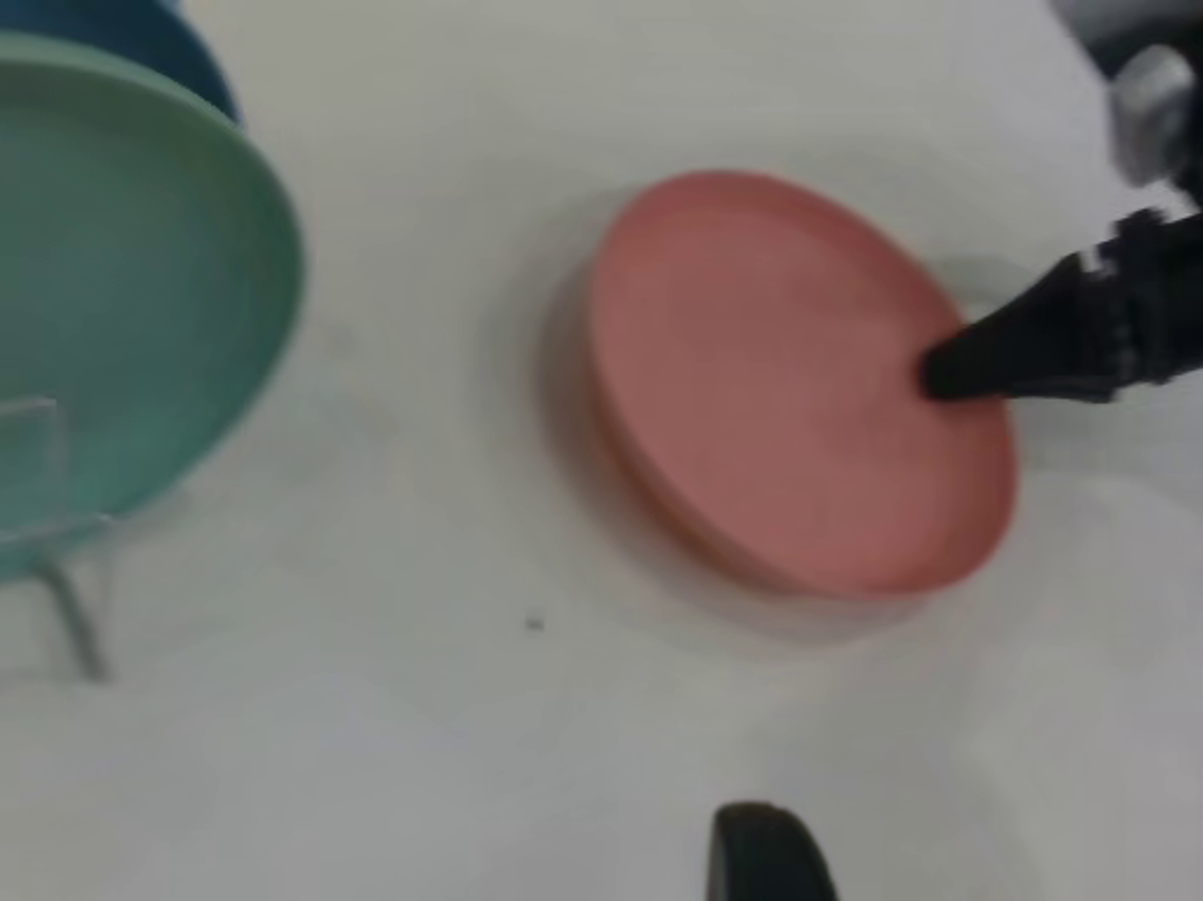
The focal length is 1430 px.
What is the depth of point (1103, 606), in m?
0.62
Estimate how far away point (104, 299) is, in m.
0.38
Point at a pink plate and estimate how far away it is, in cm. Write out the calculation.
Position in the image: (763, 327)
Edges: (623, 217), (974, 569)
Size in pixels = sqrt((974 - 623)**2 + (569 - 217)**2) = 497 px
True size ~ 19.5 cm
Depth = focal length * true size / size in pixels = 1430 * 19.5 / 497 = 56.1 cm
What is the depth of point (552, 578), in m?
0.51
